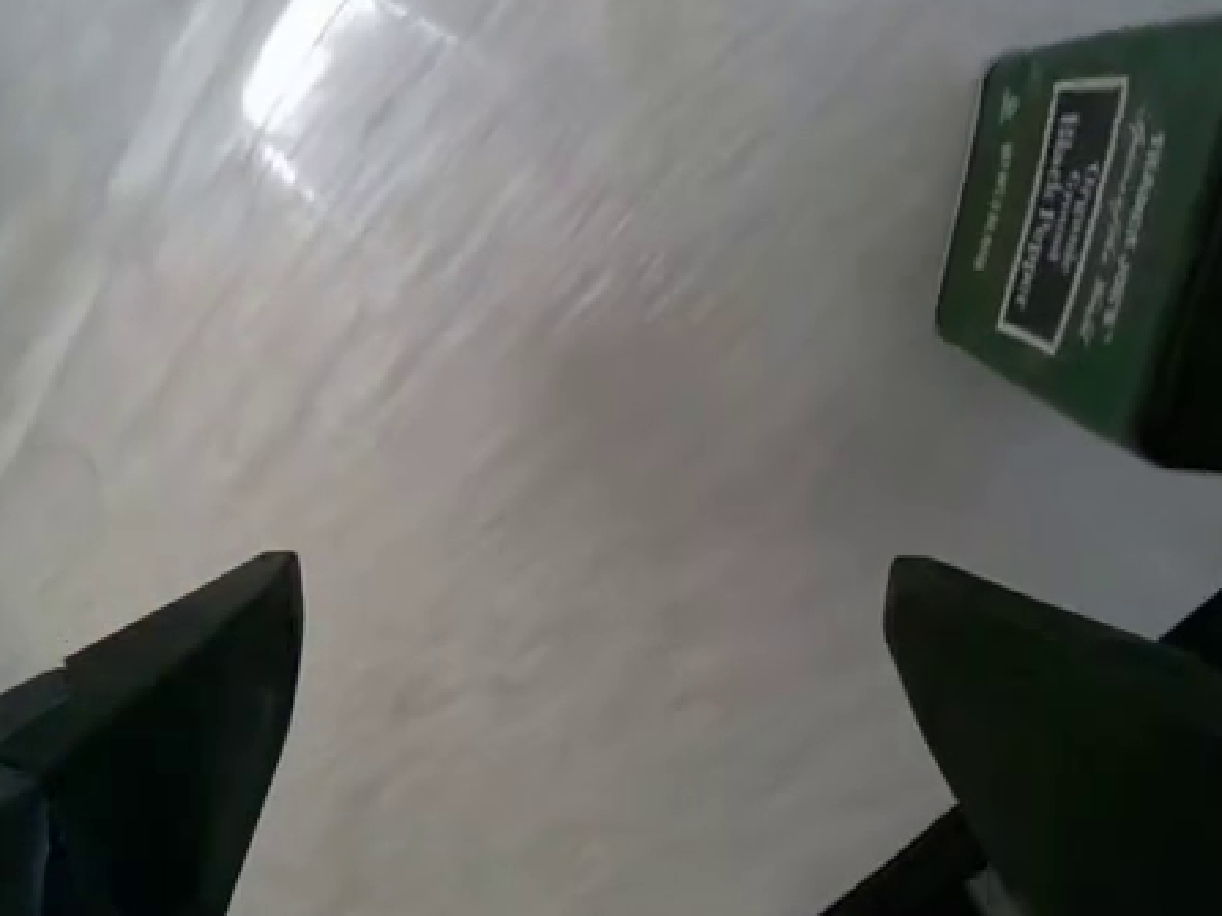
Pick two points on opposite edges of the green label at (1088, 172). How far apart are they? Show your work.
Physical size: about 5.6 cm
Opposite edges: (1019, 381), (1135, 31)
Size in the image = sqrt((1135 - 1019)^2 + (381 - 31)^2) = 369 px
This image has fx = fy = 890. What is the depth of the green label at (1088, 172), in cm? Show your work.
Depth = focal length * physical size / size in the image = 890 * 5.6 / 369 = 13.5 cm
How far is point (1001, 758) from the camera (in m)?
0.085
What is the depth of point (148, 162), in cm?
19.9
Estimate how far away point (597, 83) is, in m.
0.185
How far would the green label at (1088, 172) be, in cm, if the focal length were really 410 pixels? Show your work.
Depth = focal length * physical size / size in the image = 410 * 5.6 / 369 = 6.2 cm
